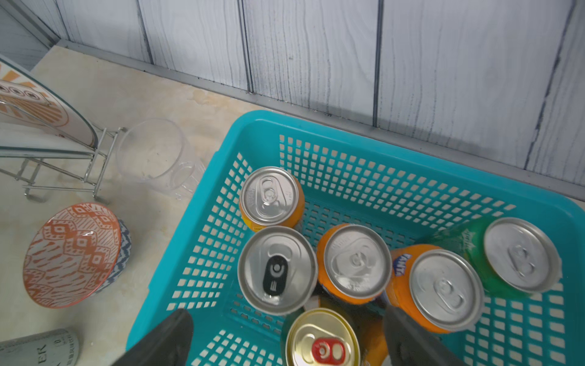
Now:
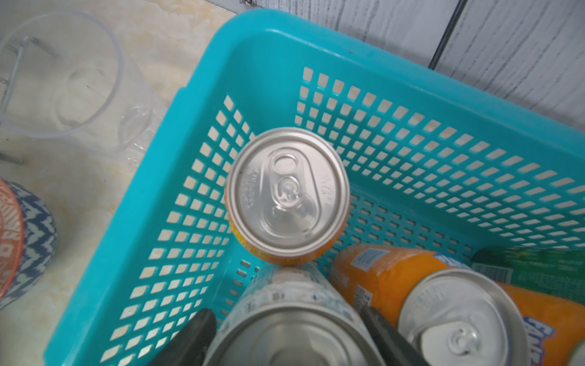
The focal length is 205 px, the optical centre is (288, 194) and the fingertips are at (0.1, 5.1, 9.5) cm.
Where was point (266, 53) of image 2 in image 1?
[258, 130]
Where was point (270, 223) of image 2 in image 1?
[262, 212]
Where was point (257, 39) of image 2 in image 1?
[253, 124]
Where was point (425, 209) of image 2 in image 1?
[374, 213]
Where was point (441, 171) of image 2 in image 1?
[371, 185]
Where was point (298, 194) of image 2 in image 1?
[274, 196]
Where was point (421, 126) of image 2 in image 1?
[347, 159]
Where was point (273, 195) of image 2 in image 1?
[262, 198]
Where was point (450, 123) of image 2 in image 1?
[360, 156]
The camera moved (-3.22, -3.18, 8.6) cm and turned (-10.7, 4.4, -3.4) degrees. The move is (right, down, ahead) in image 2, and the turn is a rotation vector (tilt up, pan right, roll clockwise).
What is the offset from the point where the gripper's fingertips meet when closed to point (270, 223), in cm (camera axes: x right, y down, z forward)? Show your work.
Match in image 1: (262, 212)
Lens distortion: small
Without the rotation = (262, 212) rotated by (10.7, -4.4, 3.4) degrees = (246, 172)
Shift in y = 172 - 223 = -51 px
Pixels from centre = 172 - 194 = -22 px
Depth = (focal length * move down - pixels from centre * move ahead) / shift = (205 * (-3.18) - (-22) * 8.6) / (-51) = (-651.9 - (-189.2)) / (-51) = -462.7 / (-51) = 9.1 cm
Right of the camera = (x - centre x) * depth / focal length = (270 - 288) * 9.1 / 205 = -0.8 cm
Down from the camera = (y - centre y) * depth / focal length = (223 - 194) * 9.1 / 205 = 1.3 cm
From the fingertips = (right, down, depth) - fingertips = (-0.8, 1.3, 9.1) - (0.1, 5.1, 9.5) = (-0.9, -3.8, -0.4) cm
Between the fingers? no
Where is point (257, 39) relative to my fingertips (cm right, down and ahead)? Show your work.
Match in image 1: (253, 124)
Lens distortion: small
Without the rotation = (253, 124) rotated by (10.7, -4.4, 3.4) degrees = (239, 73)
Shift in y = 73 - 39 = 34 px
Pixels from centre = 73 - 194 = -121 px
Depth = (focal length * move down - pixels from centre * move ahead) / shift = (205 * (-3.18) - (-121) * 8.6) / 34 = (-651.9 - (-1040.6)) / 34 = 388.7 / 34 = 11.4 cm
Right of the camera: about -1.8 cm
Down from the camera: about -8.1 cm
From the fingertips = (right, down, depth) - fingertips = (-1.8, -8.1, 11.4) - (0.1, 5.1, 9.5) = (-1.9, -13.2, 1.9) cm
Between the fingers? no
